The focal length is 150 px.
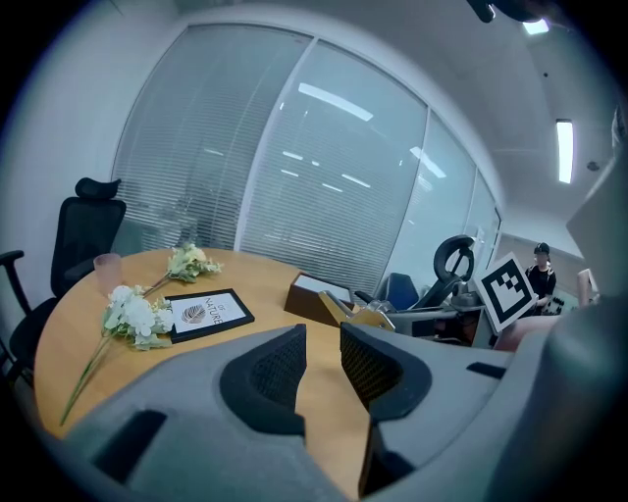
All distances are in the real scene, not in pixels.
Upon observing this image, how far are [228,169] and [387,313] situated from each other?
3.095ft

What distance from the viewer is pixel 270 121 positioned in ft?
2.146

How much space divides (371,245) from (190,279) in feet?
3.457

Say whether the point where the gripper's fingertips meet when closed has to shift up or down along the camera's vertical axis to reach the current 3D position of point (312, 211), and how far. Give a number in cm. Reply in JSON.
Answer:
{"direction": "up", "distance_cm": 29.2}

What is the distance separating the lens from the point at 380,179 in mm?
930

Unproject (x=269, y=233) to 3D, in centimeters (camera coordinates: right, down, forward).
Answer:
(-28.4, -9.9, 84.5)

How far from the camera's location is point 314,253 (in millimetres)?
953

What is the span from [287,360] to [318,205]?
2.850 feet

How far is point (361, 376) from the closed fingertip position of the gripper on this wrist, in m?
0.049

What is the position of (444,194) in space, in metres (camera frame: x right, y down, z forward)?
(1.230, -0.543, 1.124)

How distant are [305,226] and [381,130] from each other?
2.870ft

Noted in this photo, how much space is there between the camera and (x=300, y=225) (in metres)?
0.880

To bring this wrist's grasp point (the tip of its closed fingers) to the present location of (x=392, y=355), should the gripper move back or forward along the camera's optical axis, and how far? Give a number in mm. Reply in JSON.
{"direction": "back", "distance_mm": 55}

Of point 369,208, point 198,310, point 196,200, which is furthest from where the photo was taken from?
point 369,208

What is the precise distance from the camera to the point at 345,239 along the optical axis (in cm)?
98.8

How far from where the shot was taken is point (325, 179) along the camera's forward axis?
0.844m

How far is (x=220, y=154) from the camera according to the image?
65.1cm

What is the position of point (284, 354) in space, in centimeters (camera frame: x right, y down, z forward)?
(-2.0, 6.3, 7.8)

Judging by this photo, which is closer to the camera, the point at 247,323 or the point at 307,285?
the point at 247,323

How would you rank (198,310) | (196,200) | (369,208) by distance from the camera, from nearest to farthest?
(198,310)
(196,200)
(369,208)

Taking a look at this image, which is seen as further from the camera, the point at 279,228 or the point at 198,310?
the point at 279,228

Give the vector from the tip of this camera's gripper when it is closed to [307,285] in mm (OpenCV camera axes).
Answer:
(-39, 57, 345)

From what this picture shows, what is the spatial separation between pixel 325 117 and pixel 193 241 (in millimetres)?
1097

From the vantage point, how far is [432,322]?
0.139 meters

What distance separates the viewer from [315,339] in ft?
1.179

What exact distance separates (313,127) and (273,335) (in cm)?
102.1

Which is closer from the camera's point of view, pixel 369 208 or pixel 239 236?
pixel 239 236
